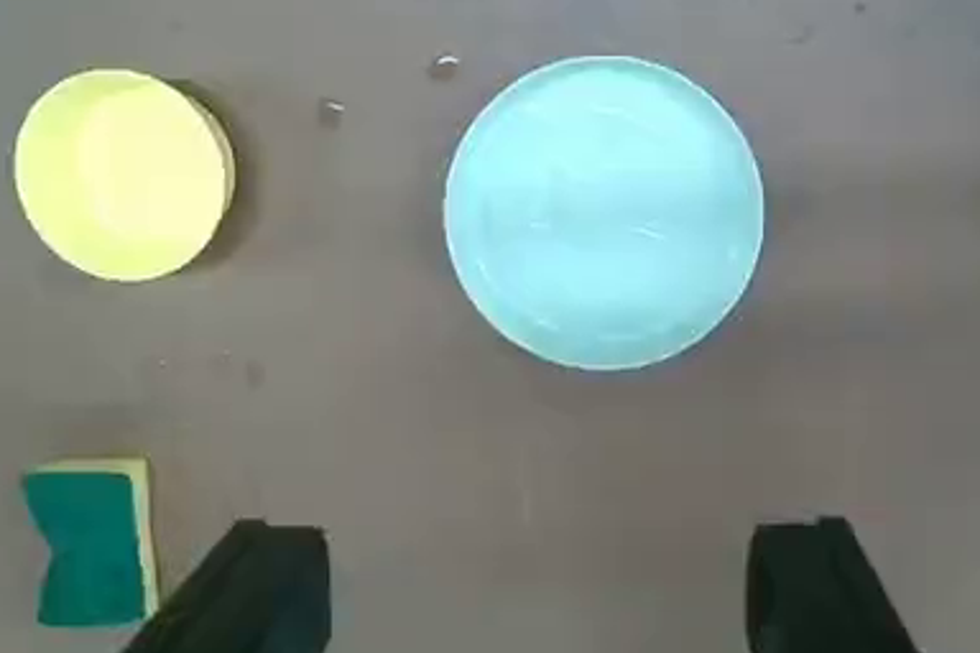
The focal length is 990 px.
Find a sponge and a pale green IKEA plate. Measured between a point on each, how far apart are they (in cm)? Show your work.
Sponge: at (85, 501), depth ≈ 59.8 cm
Pale green IKEA plate: at (603, 207), depth ≈ 58.4 cm
Difference in the image plane ≈ 36.3 cm
Depth difference = 59.8 - 58.4 = 1.4 cm
Distance = sqrt(difference in the image plane^2 + depth difference^2) = sqrt(36.3^2 + 1.4^2) = 36.3 cm
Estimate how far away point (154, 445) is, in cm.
62.3
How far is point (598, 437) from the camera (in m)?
0.612
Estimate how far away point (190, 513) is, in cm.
63.1
